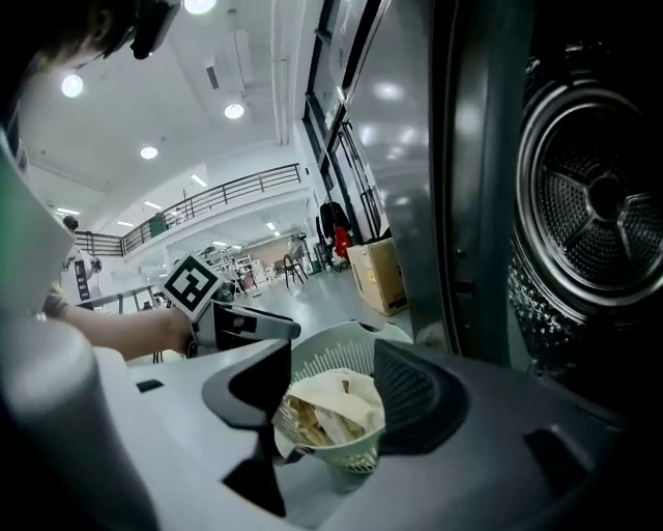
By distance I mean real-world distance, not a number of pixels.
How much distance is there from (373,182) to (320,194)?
7.136 feet

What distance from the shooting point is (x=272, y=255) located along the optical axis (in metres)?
5.55

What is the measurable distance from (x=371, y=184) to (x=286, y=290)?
245.3cm

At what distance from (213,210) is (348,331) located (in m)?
5.45

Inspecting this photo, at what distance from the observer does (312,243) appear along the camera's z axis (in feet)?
14.66

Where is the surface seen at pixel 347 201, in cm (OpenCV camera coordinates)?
(35.4, -125.9, 300.0)

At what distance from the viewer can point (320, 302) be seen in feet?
5.85

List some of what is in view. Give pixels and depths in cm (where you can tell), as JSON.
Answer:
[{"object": "clothes", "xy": [329, 407]}, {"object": "basket", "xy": [351, 342], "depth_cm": 51.5}]

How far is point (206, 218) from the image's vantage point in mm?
4022

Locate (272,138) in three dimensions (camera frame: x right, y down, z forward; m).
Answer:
(-2.036, -4.494, 4.494)

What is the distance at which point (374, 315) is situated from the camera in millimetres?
1084

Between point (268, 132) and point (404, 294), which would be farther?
point (268, 132)

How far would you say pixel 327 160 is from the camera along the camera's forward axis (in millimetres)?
3285

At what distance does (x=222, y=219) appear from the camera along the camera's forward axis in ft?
13.79

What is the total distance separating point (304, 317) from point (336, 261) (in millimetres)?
1742

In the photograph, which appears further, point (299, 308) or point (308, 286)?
point (308, 286)

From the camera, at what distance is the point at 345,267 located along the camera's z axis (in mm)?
3107

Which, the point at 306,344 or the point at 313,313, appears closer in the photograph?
the point at 306,344
